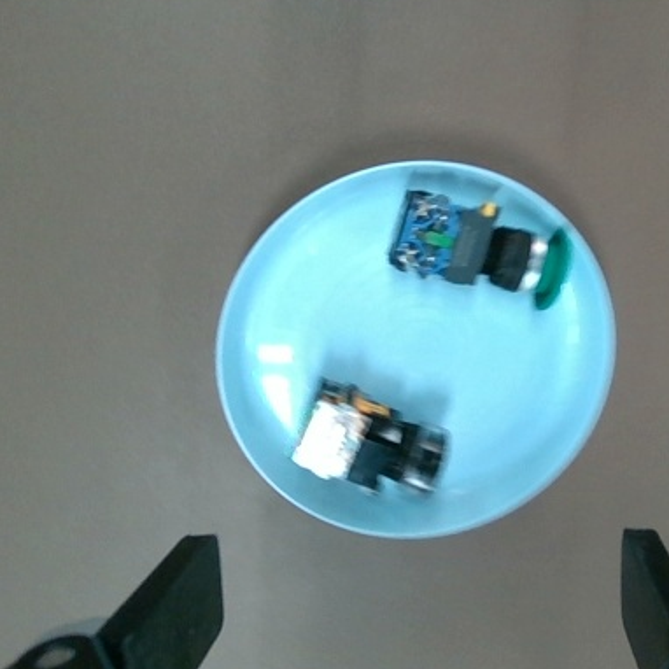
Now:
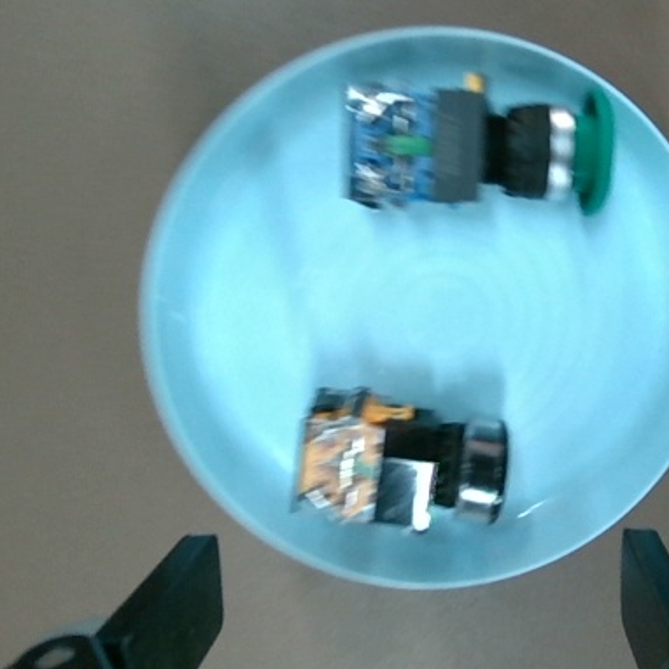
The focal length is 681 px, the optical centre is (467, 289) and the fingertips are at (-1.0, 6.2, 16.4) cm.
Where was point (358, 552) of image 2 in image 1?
[320, 497]
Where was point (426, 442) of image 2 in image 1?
[391, 432]
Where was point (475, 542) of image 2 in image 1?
[401, 507]
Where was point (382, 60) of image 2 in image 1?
[430, 175]
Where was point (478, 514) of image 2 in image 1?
[413, 489]
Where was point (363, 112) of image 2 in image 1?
[416, 213]
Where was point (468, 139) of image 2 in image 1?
[478, 245]
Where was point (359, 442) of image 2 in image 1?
[349, 424]
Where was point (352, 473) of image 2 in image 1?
[339, 444]
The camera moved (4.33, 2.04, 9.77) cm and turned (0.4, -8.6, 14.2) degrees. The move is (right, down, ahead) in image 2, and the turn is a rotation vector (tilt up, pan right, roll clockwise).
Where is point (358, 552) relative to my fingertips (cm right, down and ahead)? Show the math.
Same point in image 1: (320, 497)
Lens distortion: small
With the camera's turn undone = (320, 497) rotated by (-0.4, 8.6, -14.2) degrees = (478, 516)
Parallax in x = 478 - 358 = 120 px
Pixels from centre = 478 - 467 = 11 px
Depth = (focal length * move right - pixels from centre * move ahead) / parallax = (681 * 4.33 - 11 * 9.77) / 120 = (2948.73 - 107.47) / 120 = 2841.26 / 120 = 23.7 cm
Right of the camera = (x - centre x) * depth / focal length = (358 - 467) * 23.7 / 681 = -3.8 cm
Down from the camera = (y - centre y) * depth / focal length = (552 - 289) * 23.7 / 681 = 9.2 cm
Offset = (right, down, depth) - fingertips = (-3.8, 9.2, 23.7) - (-1.0, 6.2, 16.4) = (-2.8, 3.0, 7.3) cm
Would closing now pinch that exact spot? no
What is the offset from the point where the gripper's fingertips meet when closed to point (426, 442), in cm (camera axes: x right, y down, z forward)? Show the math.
Same point in image 1: (391, 432)
Lens distortion: small
With the camera's turn undone = (391, 432) rotated by (-0.4, 8.6, -14.2) degrees = (530, 438)
Parallax in x = 530 - 426 = 104 px
Pixels from centre = 530 - 467 = 63 px
Depth = (focal length * move right - pixels from centre * move ahead) / parallax = (681 * 4.33 - 63 * 9.77) / 104 = (2948.73 - 615.51) / 104 = 2333.22 / 104 = 22.4 cm
Right of the camera = (x - centre x) * depth / focal length = (426 - 467) * 22.4 / 681 = -1.3 cm
Down from the camera = (y - centre y) * depth / focal length = (442 - 289) * 22.4 / 681 = 5.0 cm
Offset = (right, down, depth) - fingertips = (-1.3, 5.0, 22.4) - (-1.0, 6.2, 16.4) = (-0.3, -1.2, 6.0) cm
Would closing now pinch that exact spot? no
